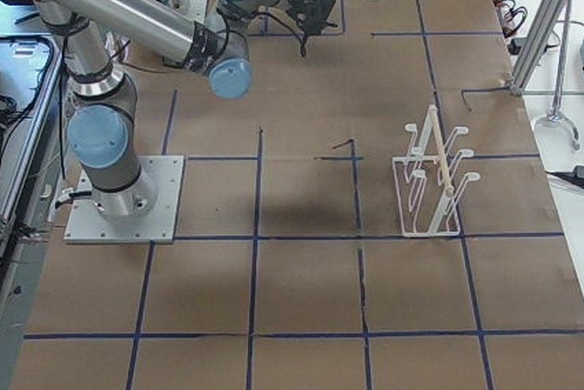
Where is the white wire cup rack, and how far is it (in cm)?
(429, 190), 122.7 cm
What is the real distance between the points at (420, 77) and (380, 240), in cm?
56.5
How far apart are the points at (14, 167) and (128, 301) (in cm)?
142.0
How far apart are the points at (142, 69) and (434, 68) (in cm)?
83.4
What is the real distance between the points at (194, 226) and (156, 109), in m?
0.411
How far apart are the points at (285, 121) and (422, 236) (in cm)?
48.6
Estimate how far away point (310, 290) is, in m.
1.115
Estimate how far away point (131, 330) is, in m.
1.069
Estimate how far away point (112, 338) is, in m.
1.060
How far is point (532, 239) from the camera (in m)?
1.169
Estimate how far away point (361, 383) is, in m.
1.009
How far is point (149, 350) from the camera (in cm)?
104.9
